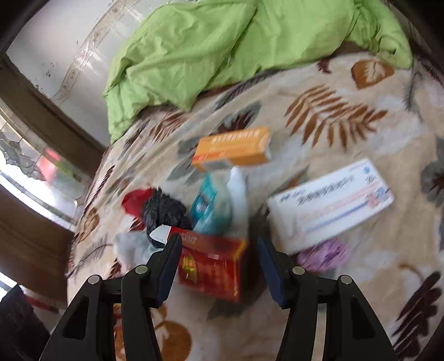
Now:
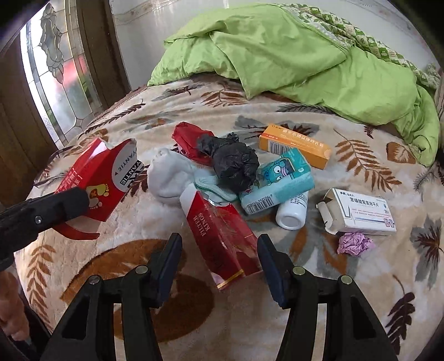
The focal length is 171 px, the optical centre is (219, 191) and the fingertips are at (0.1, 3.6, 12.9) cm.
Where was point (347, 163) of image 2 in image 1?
[302, 131]
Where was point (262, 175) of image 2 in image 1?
[192, 218]
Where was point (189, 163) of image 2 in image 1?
[139, 236]
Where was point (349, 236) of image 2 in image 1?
[305, 256]
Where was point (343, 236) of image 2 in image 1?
[299, 255]
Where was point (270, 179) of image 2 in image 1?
[197, 221]
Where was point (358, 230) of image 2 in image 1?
[316, 245]
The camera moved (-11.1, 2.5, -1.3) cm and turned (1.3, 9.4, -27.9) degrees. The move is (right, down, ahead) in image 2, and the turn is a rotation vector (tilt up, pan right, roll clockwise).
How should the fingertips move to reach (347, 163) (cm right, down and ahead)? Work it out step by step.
In image 1: (302, 131)
Lens distortion: too large to triangulate
Estimated depth ≈ 21.2 cm
Right of the camera ≈ 20.3 cm
Down from the camera ≈ -4.5 cm
Offset = (right, down, depth) - fingertips = (20.3, -4.5, 21.2) - (0.1, 3.6, 12.9) = (20.2, -8.1, 8.3) cm
Between the fingers? no
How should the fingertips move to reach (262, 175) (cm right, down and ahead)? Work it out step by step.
In image 1: (192, 218)
Lens distortion: small
With the camera's turn undone = (192, 218) rotated by (-1.3, -9.4, 27.9) degrees = (152, 200)
Disparity in x = 152 - 262 = -110 px
Pixels from centre = 152 - 219 = -67 px
Depth = (focal length * move right - pixels from centre * move ahead) / disparity = (171 * (-11.1) - (-67) * (-1.3)) / (-110) = (-1898.1 - 87.1) / (-110) = -1985.2 / (-110) = 18.0 cm
Right of the camera ≈ 4.8 cm
Down from the camera ≈ -1.7 cm
Offset = (right, down, depth) - fingertips = (4.8, -1.7, 18.0) - (0.1, 3.6, 12.9) = (4.7, -5.3, 5.1) cm
Between the fingers? no
